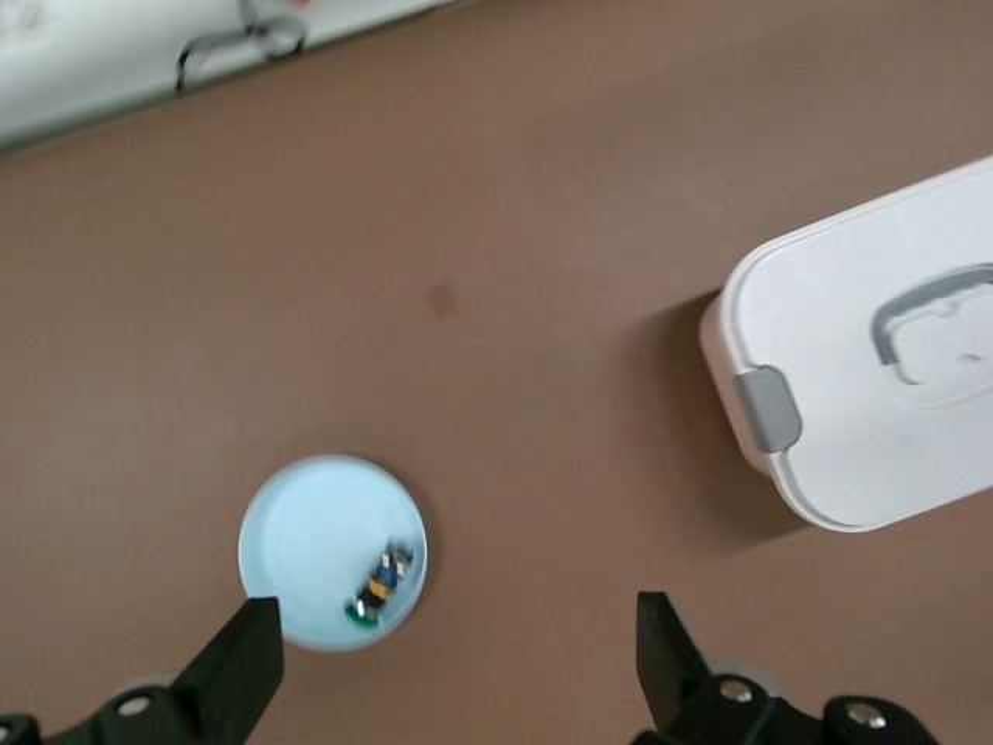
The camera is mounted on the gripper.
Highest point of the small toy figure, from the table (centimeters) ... 3.6
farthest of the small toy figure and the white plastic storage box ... small toy figure
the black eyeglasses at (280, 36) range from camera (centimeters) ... 59.6
